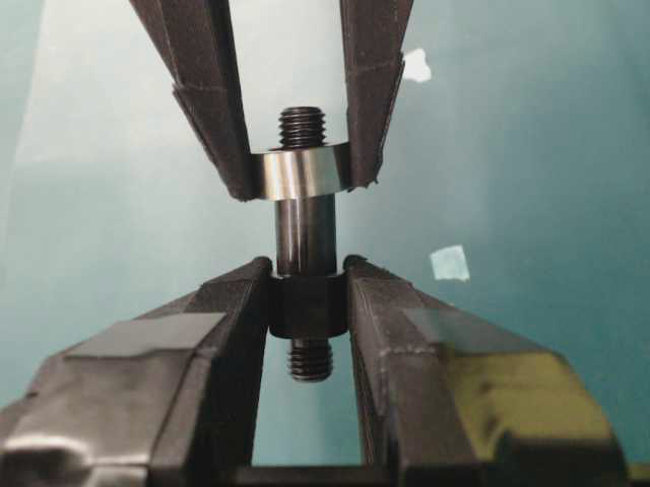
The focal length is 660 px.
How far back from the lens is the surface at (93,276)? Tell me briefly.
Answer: The range from the camera to the surface at (93,276) is 25.2 cm.
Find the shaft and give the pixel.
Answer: (306,236)
